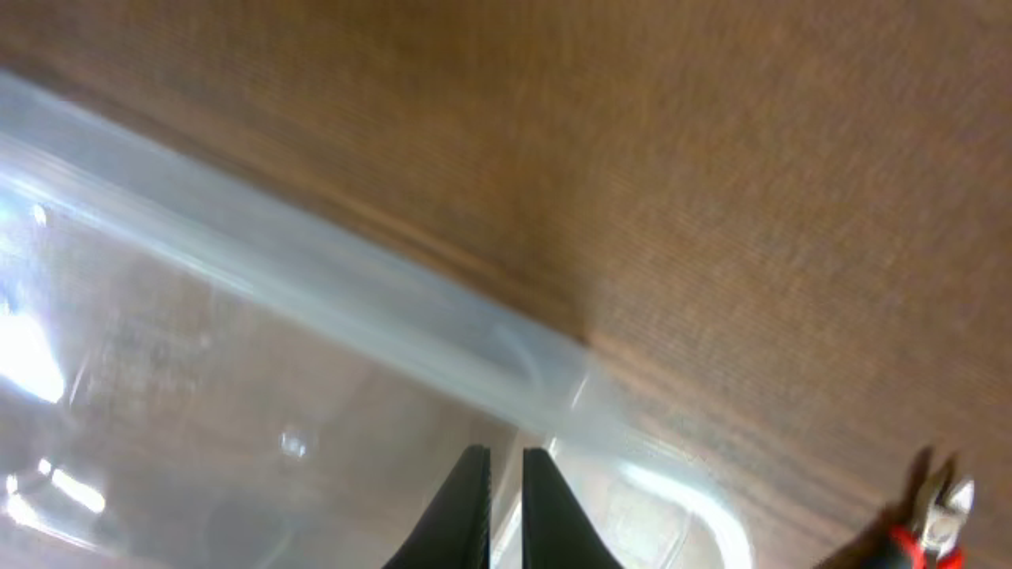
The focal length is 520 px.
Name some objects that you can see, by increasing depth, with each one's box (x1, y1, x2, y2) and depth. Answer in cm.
clear plastic container: [0, 74, 751, 569]; 18.7 cm
red handled pliers: [862, 460, 974, 569]; 19.0 cm

